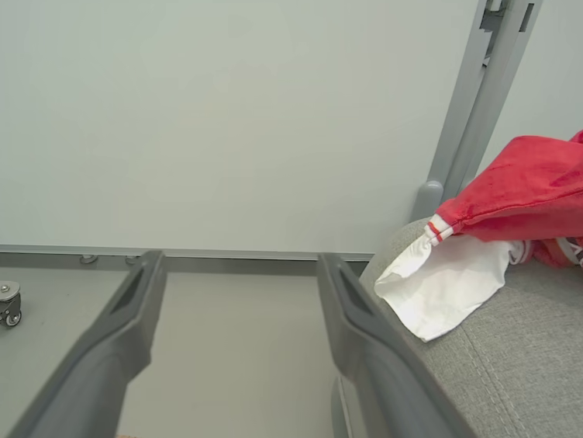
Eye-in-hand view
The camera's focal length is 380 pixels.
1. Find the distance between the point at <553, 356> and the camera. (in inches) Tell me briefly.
About 10.1 inches.
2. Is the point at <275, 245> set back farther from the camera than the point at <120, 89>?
Yes
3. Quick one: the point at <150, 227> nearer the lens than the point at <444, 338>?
No
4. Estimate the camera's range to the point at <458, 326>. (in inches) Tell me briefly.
Approximately 11.7 inches.
